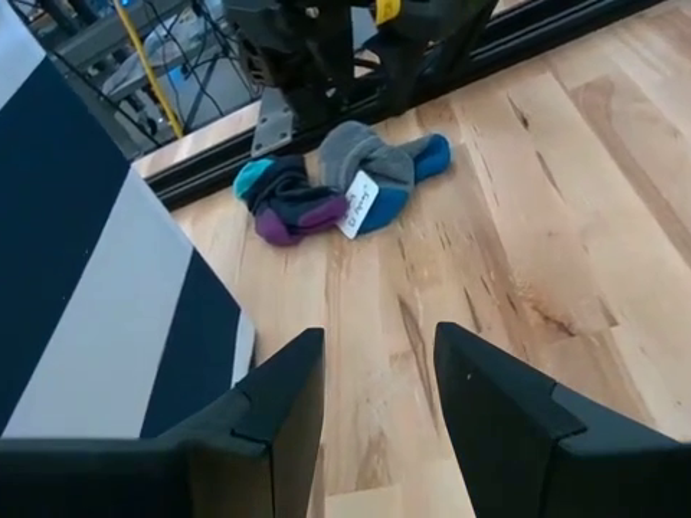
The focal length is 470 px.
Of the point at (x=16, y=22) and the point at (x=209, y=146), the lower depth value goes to the point at (x=16, y=22).
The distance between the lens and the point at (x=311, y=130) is 489 millimeters.
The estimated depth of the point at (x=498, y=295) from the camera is 293 millimeters.
